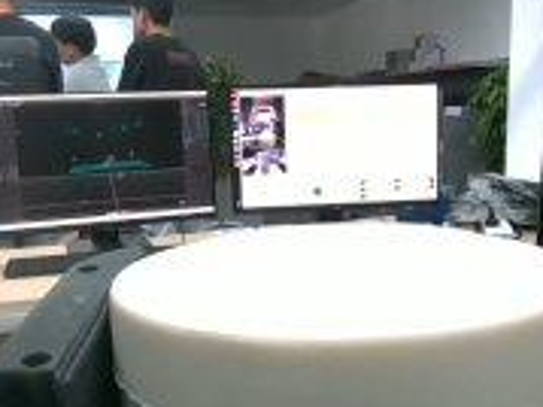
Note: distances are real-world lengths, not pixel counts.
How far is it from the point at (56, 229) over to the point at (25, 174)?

0.18 metres

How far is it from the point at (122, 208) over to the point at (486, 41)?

4.24 metres

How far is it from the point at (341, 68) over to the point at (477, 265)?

6.75 metres

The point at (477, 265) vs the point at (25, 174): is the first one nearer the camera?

yes

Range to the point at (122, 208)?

1.74 metres

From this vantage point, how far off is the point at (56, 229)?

1.75 metres

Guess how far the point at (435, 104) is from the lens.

2.12 metres

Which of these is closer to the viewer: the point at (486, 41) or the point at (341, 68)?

the point at (486, 41)

